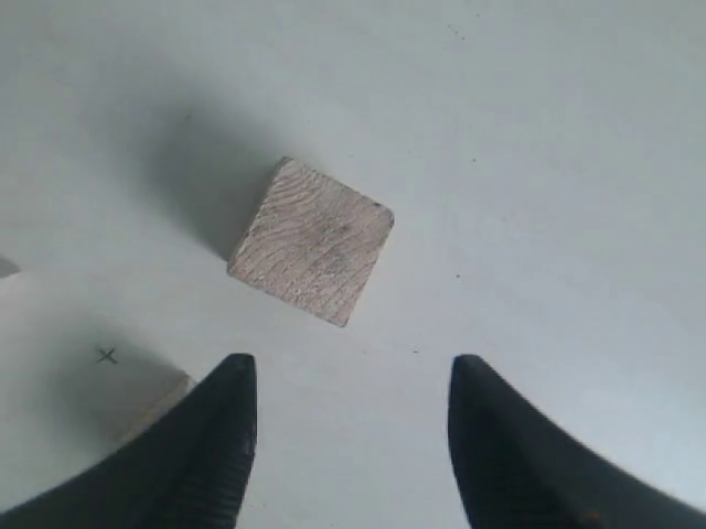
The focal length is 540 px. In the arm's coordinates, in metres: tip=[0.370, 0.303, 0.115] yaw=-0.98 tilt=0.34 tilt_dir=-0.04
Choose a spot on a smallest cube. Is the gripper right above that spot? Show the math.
Smallest cube: at (310, 247)
Spot straight below the gripper: (300, 310)
Gap right in the picture: about 0.003 m
Gap up in the picture: about 0.023 m
Picture right, in the arm's axes = (cos(yaw), sin(yaw)) = (cos(-0.98), sin(-0.98)) = (0.557, -0.830)
Picture up, in the arm's axes = (-sin(yaw), cos(yaw)) = (0.830, 0.557)
Move = gap right * picture right + gap up * picture up = 0.003 * (0.557, -0.830) + 0.023 * (0.830, 0.557) = (0.021, 0.010) m
Target = tip + move = (0.370, 0.303) + (0.021, 0.010) = (0.391, 0.313) m
Distance to move = sqrt(0.021^2 + 0.010^2) = 0.023 m
Lined up (within 0.02 m)? 0.023 >= 0.02, so no
